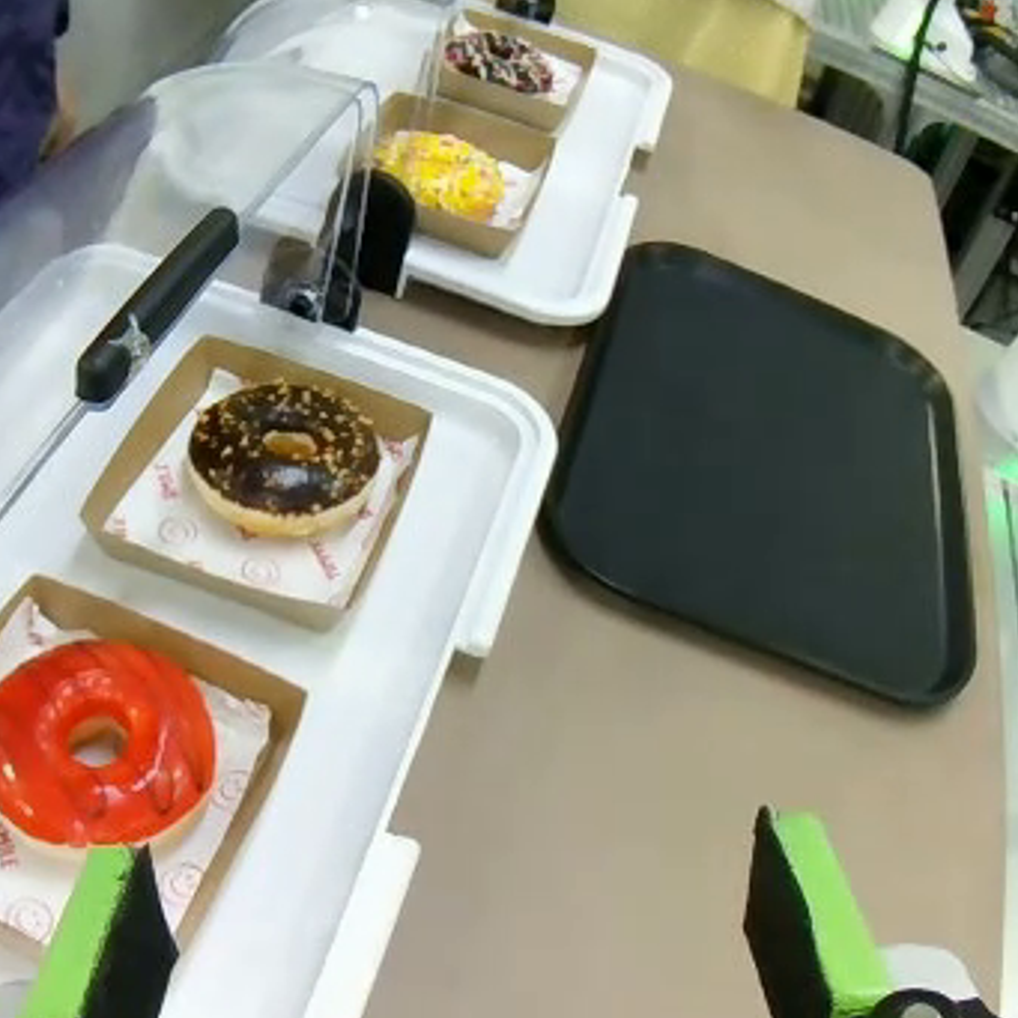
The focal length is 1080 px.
**Question:** To bring the chocolate donut at (285, 455) into the middle of the view after focusing on the red-glazed donut at (85, 691), should I tell the operator to pan right or left?
**Answer:** right

**Question:** Which side of the red-glazed donut at (85, 691), right or left, should a spoon go if it must sit between the red-glazed donut at (85, 691) and the chocolate donut at (285, 455) in the picture?
**Answer:** right

